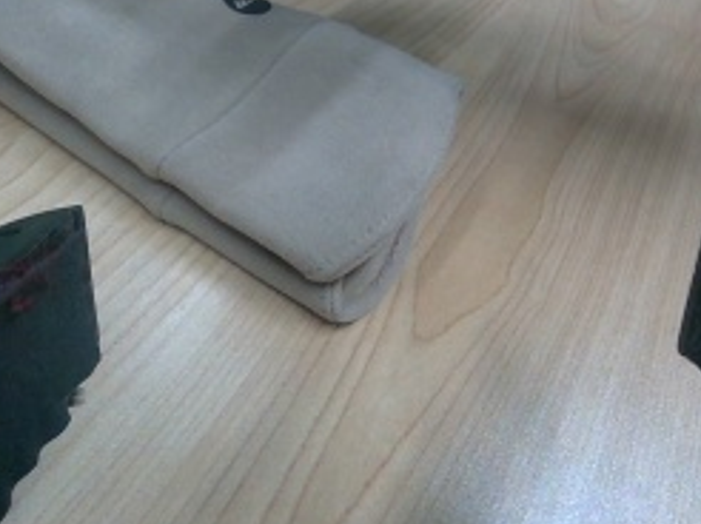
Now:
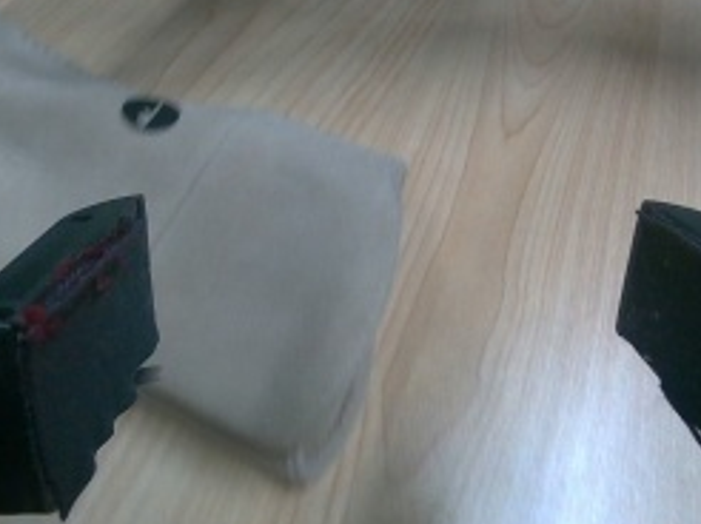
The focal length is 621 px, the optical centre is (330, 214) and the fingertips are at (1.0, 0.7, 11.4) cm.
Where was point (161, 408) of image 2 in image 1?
[215, 243]
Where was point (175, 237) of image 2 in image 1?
[253, 101]
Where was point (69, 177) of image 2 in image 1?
[168, 43]
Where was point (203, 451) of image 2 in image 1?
[249, 287]
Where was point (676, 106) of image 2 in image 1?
out of view
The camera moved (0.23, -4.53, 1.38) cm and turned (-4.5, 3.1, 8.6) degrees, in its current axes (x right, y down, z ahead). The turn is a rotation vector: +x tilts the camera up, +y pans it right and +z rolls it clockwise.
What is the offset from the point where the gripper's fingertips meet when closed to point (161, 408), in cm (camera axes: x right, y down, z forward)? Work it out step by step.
Match in image 1: (215, 243)
Lens distortion: small
With the camera's turn undone = (215, 243) rotated by (4.5, -3.1, -8.6) degrees = (182, 214)
Parallax in y = 214 − 408 = -194 px
Pixels from centre = 214 − 214 = 0 px
Depth = (focal length × move down − pixels from centre × move ahead) / parallax = (621 × (-4.53) − 0 × 1.38) / (-194) = (-2813.13 − 0) / (-194) = -2813.13 / (-194) = 14.5 cm
Right of the camera = (x − centre x) × depth / focal length = (161 − 330) × 14.5 / 621 = -3.9 cm
Down from the camera = (y − centre y) × depth / focal length = (408 − 214) × 14.5 / 621 = 4.5 cm
Offset = (right, down, depth) − fingertips = (-3.9, 4.5, 14.5) − (1.0, 0.7, 11.4) = (-4.9, 3.8, 3.1) cm
Is that point where the fingertips would close? no
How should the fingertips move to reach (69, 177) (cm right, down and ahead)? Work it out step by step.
Match in image 1: (168, 43)
Lens distortion: small
With the camera's turn undone = (168, 43) rotated by (4.5, -3.1, -8.6) degrees = (99, 16)
Parallax in y = 16 − 177 = -161 px
Pixels from centre = 16 − 214 = -198 px
Depth = (focal length × move down − pixels from centre × move ahead) / parallax = (621 × (-4.53) − (-198) × 1.38) / (-161) = (-2813.13 − (-273.24)) / (-161) = -2539.89 / (-161) = 15.8 cm
Right of the camera = (x − centre x) × depth / focal length = (69 − 330) × 15.8 / 621 = -6.6 cm
Down from the camera = (y − centre y) × depth / focal length = (177 − 214) × 15.8 / 621 = -0.9 cm
Offset = (right, down, depth) − fingertips = (-6.6, -0.9, 15.8) − (1.0, 0.7, 11.4) = (-7.6, -1.6, 4.4) cm
Is that point where the fingertips would close? no
